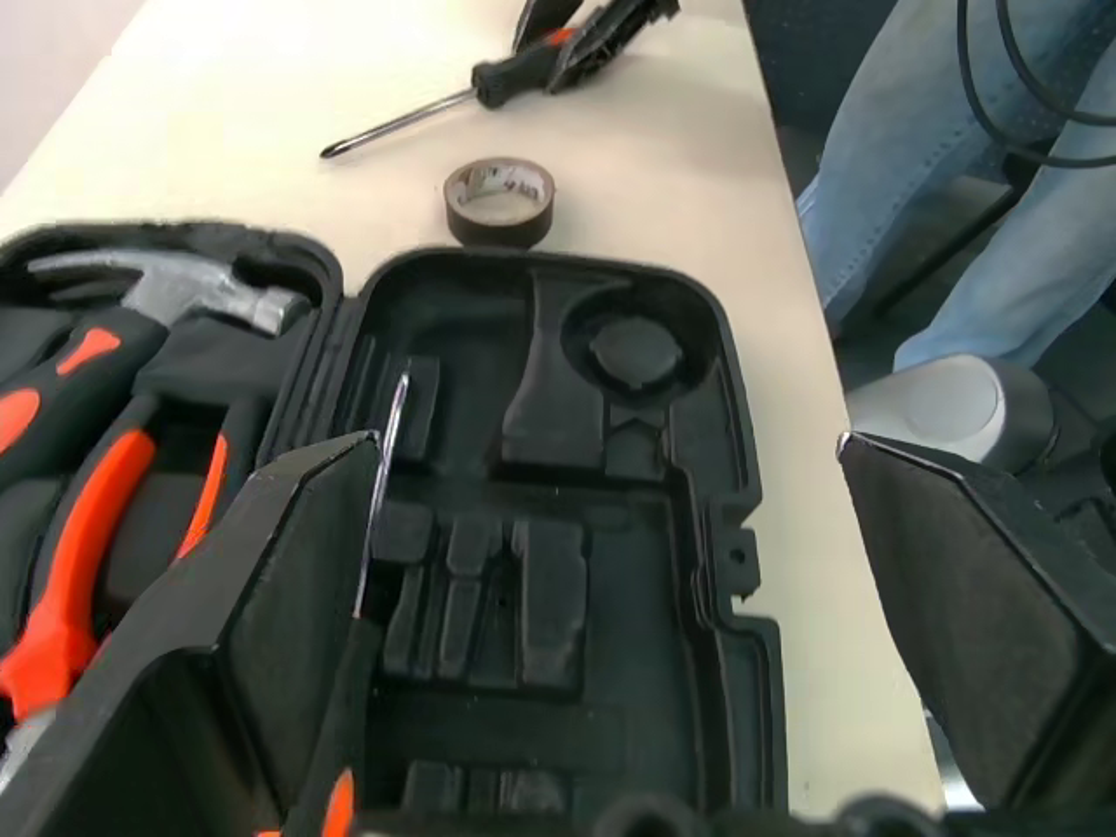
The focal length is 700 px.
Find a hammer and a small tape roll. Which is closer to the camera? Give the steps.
Hammer: pixel (56, 408), depth ≈ 22.0 cm
Small tape roll: pixel (501, 196), depth ≈ 32.2 cm
Comparison: 22.0 < 32.2
Closer: hammer
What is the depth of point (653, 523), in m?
0.232
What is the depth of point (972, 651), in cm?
7.2
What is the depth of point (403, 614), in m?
0.198
